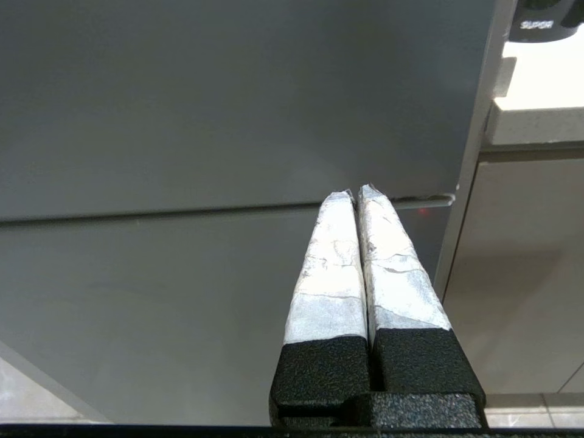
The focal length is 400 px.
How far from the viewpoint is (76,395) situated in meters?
0.59

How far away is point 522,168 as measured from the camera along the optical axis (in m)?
0.42

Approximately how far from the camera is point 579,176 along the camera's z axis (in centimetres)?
42.4

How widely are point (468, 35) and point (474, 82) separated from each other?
0.04m

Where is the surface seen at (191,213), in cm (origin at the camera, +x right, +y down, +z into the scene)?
(-8.7, -0.5, 34.7)

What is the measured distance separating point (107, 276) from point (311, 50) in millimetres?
294

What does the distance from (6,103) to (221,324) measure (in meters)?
0.30

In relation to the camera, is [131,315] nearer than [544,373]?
Yes

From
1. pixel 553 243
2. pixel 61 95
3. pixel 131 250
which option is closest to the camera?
pixel 61 95

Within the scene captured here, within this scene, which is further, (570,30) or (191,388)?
(191,388)

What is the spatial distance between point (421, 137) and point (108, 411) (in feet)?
2.08

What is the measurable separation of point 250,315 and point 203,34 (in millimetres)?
309

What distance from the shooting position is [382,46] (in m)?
0.25

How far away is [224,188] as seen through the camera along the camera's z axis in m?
0.33

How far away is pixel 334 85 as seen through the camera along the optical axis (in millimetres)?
268

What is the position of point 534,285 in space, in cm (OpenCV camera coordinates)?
(36.9, 10.1, 57.2)

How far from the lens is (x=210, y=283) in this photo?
1.351 ft

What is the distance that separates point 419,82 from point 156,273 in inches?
11.72

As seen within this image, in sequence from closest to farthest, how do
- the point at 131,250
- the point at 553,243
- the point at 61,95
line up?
the point at 61,95 → the point at 131,250 → the point at 553,243

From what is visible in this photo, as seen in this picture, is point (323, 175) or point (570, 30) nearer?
point (323, 175)

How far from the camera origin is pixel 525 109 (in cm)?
36.4

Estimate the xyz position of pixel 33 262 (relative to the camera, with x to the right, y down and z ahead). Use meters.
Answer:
(-0.241, 0.041, 0.381)

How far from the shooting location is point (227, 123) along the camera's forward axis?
286 millimetres
